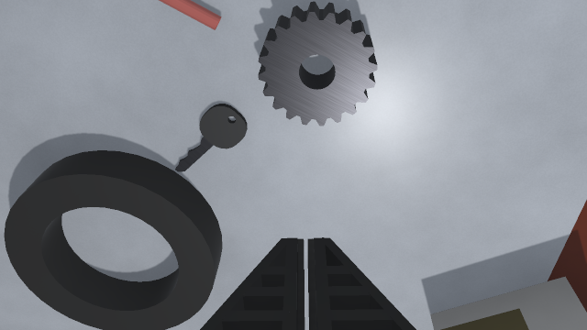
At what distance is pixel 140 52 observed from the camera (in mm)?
229

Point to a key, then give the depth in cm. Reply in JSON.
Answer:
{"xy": [216, 132], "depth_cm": 24.6}

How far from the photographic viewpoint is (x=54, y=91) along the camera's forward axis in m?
0.242

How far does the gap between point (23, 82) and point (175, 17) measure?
87mm

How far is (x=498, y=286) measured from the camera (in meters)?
0.293

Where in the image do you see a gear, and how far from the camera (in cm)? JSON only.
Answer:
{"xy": [328, 42], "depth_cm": 20.3}

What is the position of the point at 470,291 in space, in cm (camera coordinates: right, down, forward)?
(10.8, 7.8, 29.6)

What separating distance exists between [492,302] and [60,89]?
0.271m

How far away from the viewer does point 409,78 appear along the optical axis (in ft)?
0.750

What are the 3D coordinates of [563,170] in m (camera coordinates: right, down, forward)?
(0.139, 0.003, 0.249)

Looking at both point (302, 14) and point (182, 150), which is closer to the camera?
point (302, 14)

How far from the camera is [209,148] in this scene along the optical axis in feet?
0.825

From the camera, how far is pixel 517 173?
0.252 meters

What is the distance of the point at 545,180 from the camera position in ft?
0.830

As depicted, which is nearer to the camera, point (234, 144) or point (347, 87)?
point (347, 87)

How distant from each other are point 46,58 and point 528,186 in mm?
252

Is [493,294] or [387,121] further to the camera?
[493,294]

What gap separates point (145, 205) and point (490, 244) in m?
0.192

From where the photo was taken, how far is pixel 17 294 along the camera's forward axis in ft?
1.051
